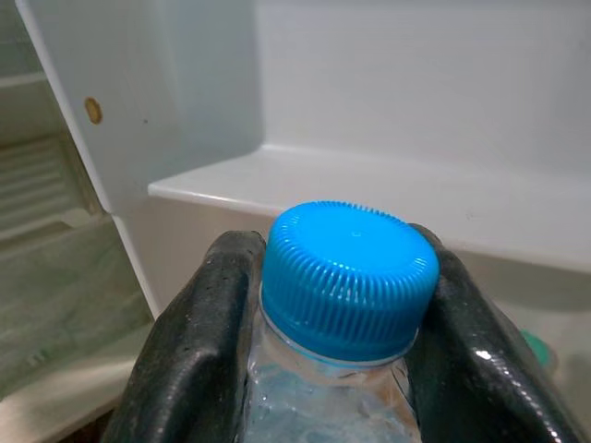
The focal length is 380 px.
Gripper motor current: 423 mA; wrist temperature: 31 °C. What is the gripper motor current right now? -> The gripper motor current is 423 mA.
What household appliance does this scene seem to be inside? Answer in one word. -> Refrigerator
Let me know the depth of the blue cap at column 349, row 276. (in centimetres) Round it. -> About 6 centimetres.
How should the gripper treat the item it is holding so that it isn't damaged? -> Grip it firmly enough not to slip, but don't squeeze hard, because the thin plastic could buckle.
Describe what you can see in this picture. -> Two dark gripper fingers are holding a clear plastic bottle with a ridged blue cap. Behind it are white, shelf-like surfaces that look like the inside of a fridge door, with a cloudy panel on the left. A small part of something green shows at the right.
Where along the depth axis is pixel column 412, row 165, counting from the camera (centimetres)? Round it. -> About 22 centimetres.
